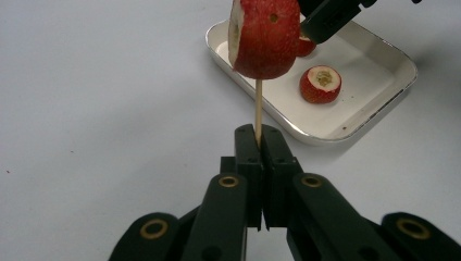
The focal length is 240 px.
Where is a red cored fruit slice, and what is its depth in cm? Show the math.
Position in the image: (321, 78)
Opposite edges: (299, 84), (340, 84)
Size in the image = 340 - 299 = 41 px
Actual size ≈ 3.1 cm
Distance = focal length × actual size / size in the image = 240 × 3.1 / 41 = 18.1 cm
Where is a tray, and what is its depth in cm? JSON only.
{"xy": [376, 70], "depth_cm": 22.5}
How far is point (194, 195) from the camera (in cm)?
14.5
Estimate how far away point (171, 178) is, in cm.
15.0
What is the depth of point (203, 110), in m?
0.182
